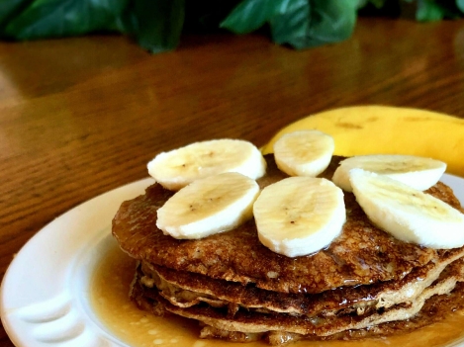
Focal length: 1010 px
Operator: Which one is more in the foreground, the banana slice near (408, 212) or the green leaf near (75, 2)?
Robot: The banana slice
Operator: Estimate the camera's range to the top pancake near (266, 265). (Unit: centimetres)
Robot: 31 cm
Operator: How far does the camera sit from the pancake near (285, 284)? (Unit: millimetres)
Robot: 304 mm
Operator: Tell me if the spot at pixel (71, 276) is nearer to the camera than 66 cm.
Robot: Yep
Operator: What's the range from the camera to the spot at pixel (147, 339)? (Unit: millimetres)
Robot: 312 mm
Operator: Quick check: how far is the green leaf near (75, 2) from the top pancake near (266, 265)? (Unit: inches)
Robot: 20 in
